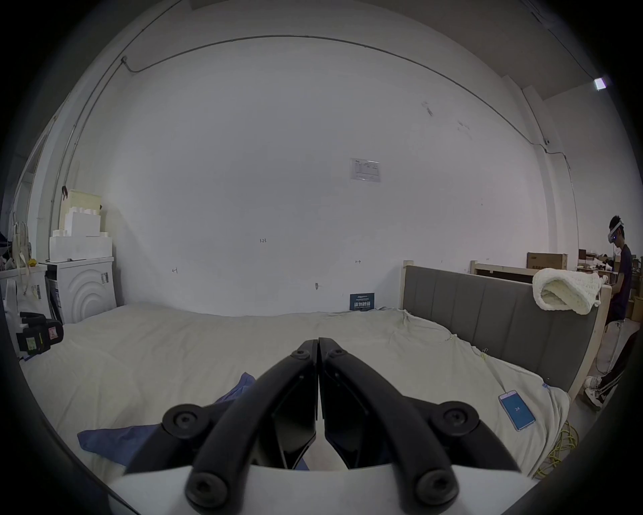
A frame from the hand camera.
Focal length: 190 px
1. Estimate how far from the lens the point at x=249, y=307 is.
44.7 inches
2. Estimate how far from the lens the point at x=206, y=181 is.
41.5 inches
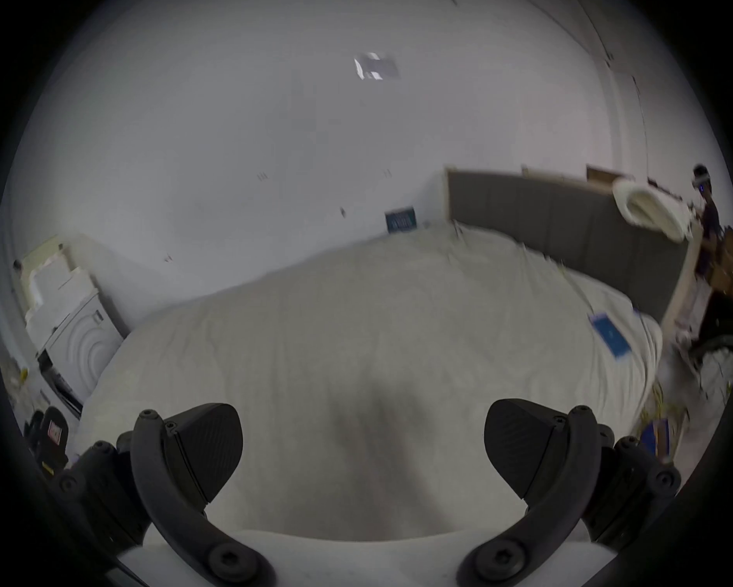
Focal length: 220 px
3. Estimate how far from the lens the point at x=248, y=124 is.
28.5 inches
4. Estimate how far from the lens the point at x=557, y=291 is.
18.6 inches
